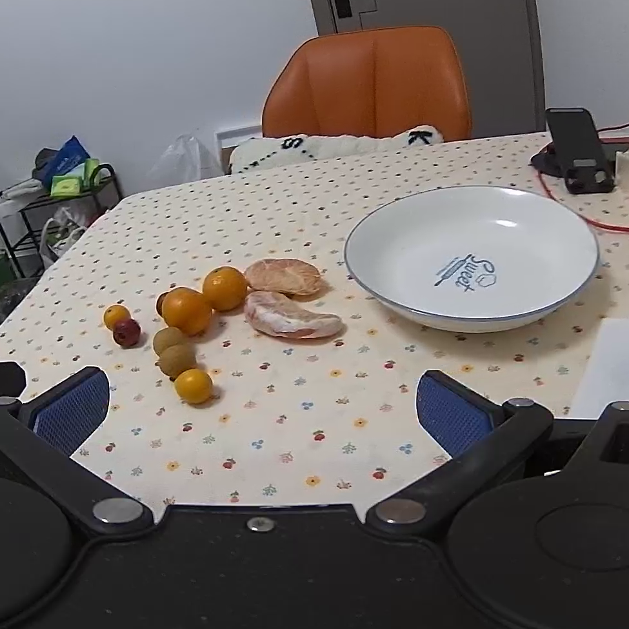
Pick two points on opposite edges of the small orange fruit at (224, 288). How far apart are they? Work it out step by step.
True span: about 3.7 cm
Edge pixels: (215, 269), (235, 308)
Span in pixels = sqrt((235 - 215)^2 + (308 - 269)^2) = 44 px
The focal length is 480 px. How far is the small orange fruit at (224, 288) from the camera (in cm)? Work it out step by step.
Depth = focal length * true span / span in pixels = 480 * 3.7 / 44 = 40.4 cm
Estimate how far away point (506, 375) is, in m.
0.274
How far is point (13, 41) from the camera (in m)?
1.839
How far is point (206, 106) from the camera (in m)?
1.921
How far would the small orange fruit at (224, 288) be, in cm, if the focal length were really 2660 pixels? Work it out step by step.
Depth = focal length * true span / span in pixels = 2660 * 3.7 / 44 = 223.7 cm
